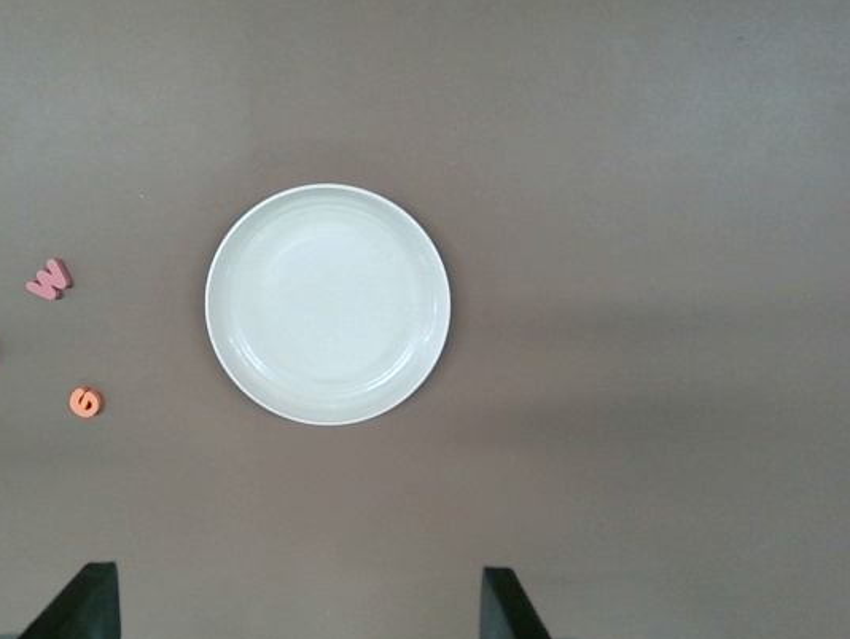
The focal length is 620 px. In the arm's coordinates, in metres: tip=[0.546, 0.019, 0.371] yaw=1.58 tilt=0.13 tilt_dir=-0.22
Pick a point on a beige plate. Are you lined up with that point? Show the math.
Beige plate: pixel (328, 305)
Spot straight below the gripper: (341, 322)
Offset right in the picture ≈ -0.011 m
Offset up in the picture ≈ 0.015 m
Picture right, in the arm's axes = (cos(yaw), sin(yaw)) = (cos(1.58), sin(1.58)) = (-0.009, 1.000)
Picture up, in the arm's axes = (-sin(yaw), cos(yaw)) = (-1.000, -0.009)
Move = offset right · picture right + offset up · picture up = -0.011 · (-0.009, 1.000) + 0.015 · (-1.000, -0.009) = (-0.015, -0.011) m
Goal = tip + move = (0.546, 0.019) + (-0.015, -0.011) = (0.531, 0.008) m
Distance to move = √((-0.015)² + (-0.011)²) = 0.019 m
Lined up (within 0.02 m)? 0.019 < 0.02, so yes
